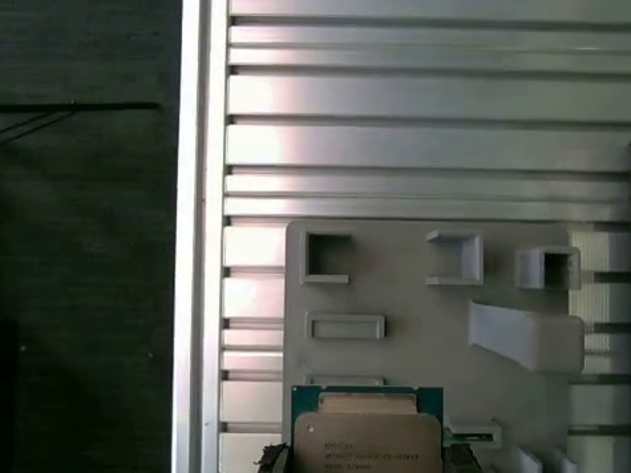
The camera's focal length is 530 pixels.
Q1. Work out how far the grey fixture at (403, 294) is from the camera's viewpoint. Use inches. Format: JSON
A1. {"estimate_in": 15.7}

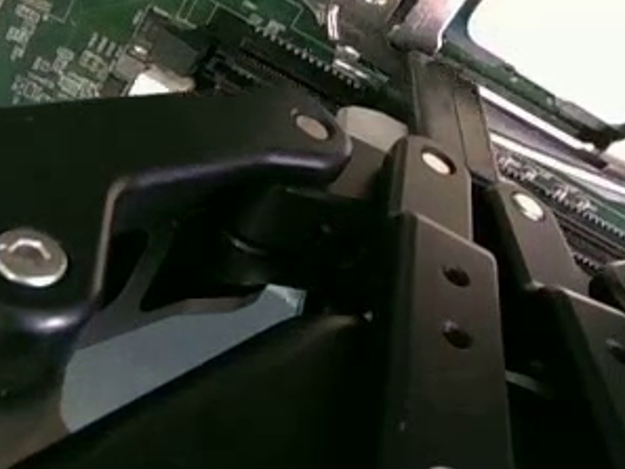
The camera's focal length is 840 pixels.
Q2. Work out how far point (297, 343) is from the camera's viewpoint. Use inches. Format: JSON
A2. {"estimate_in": 3.3}

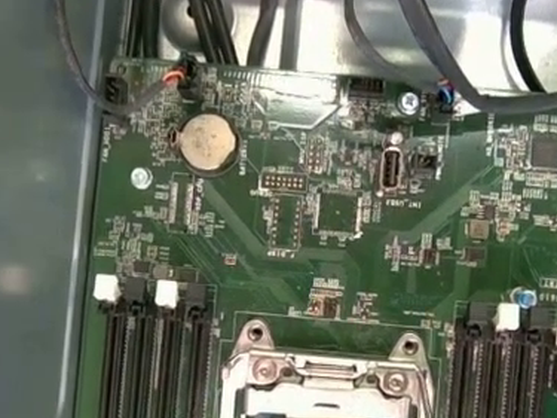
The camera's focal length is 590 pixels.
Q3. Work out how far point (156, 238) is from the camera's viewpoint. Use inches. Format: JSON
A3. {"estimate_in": 8.5}

